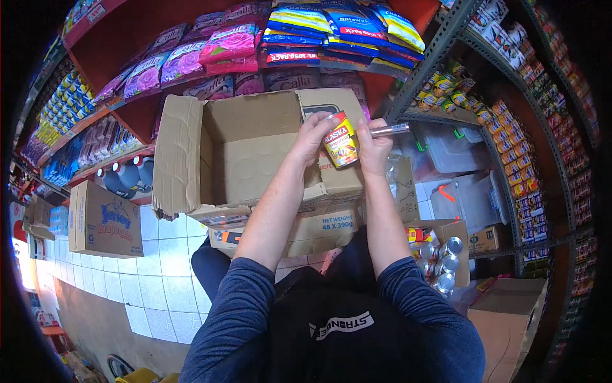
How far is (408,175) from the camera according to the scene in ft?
2.98

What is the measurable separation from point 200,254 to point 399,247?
1.622 feet

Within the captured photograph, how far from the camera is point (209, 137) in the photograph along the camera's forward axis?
1.820 feet

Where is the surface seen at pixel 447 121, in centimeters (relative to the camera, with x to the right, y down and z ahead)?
(58.9, -30.2, 63.4)

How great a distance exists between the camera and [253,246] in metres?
0.28

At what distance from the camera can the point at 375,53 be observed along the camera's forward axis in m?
0.33

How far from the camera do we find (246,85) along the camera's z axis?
0.55 meters

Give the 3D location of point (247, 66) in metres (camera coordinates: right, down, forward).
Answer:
(-0.129, -0.264, 0.332)

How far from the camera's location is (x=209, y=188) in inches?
20.95

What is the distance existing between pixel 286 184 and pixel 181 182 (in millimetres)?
214

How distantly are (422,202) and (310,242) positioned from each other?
90.8cm

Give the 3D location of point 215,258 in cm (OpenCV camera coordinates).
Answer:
(-24.7, 17.2, 45.5)

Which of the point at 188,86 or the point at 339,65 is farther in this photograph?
the point at 188,86

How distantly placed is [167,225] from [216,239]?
59.3 centimetres

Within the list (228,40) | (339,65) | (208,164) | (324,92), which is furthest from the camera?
(208,164)

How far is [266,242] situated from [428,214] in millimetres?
1151

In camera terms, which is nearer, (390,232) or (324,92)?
(390,232)

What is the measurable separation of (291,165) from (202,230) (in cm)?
80.3

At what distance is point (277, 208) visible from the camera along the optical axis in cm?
31.5

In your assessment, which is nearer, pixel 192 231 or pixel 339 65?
pixel 339 65

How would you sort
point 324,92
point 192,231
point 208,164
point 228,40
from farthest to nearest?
point 192,231 → point 208,164 → point 324,92 → point 228,40

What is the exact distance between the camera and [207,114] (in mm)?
473

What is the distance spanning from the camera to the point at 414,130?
953mm
